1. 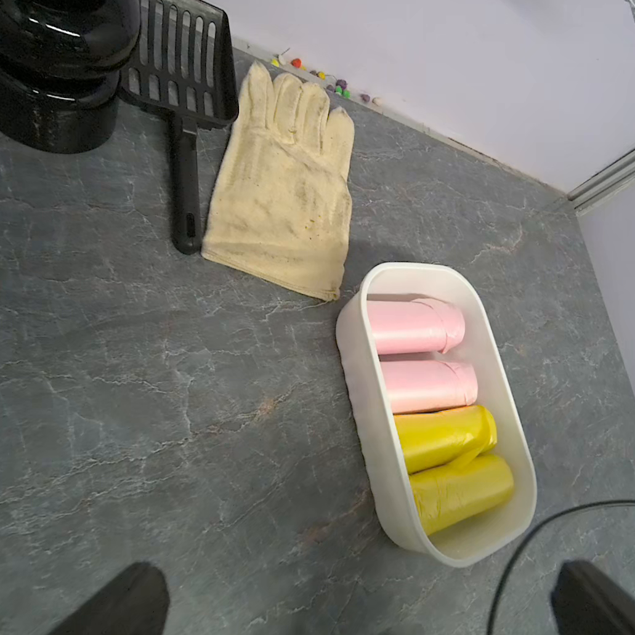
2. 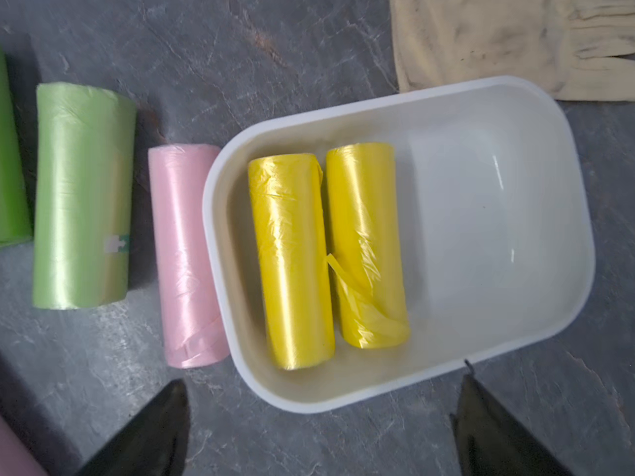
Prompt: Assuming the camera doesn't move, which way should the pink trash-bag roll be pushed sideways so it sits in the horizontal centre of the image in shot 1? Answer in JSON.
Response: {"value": "left"}

